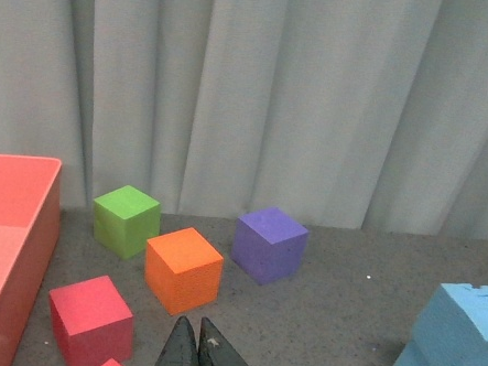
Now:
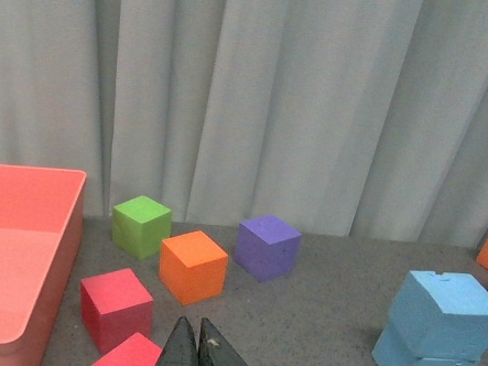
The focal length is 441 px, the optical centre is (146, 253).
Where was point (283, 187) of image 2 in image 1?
[288, 175]
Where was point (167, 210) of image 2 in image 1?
[156, 202]
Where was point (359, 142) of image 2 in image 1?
[376, 124]
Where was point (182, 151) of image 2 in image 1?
[173, 134]
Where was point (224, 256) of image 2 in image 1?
[218, 259]
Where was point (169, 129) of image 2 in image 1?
[157, 109]
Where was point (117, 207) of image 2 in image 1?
[98, 200]
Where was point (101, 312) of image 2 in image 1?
[70, 333]
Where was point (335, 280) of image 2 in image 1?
[346, 282]
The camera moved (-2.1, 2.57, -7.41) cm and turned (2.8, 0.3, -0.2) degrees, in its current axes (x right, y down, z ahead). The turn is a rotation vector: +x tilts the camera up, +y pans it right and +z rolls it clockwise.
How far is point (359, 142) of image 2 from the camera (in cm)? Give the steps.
In image 1: (376, 124)
Lens distortion: small
Without the rotation = (376, 124) rotated by (-2.8, -0.3, 0.2) degrees = (371, 148)
Disparity in x = 371 - 359 = 12 px
Pixels from centre = 371 - 146 = 225 px
Depth = (focal length × move right - pixels from centre × move ahead) / disparity = (441 × (-2.1) - 225 × (-7.41)) / 12 = (-926.1 - (-1667.25)) / 12 = 741.15 / 12 = 61.8 cm
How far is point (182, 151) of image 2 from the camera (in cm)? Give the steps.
In image 1: (173, 134)
Lens distortion: small
Without the rotation = (173, 134) rotated by (-2.8, -0.3, 0.2) degrees = (171, 157)
Disparity in x = 171 - 182 = -11 px
Pixels from centre = 171 - 146 = 25 px
Depth = (focal length × move right - pixels from centre × move ahead) / disparity = (441 × (-2.1) - 25 × (-7.41)) / (-11) = (-926.1 - (-185.25)) / (-11) = -740.85 / (-11) = 67.4 cm
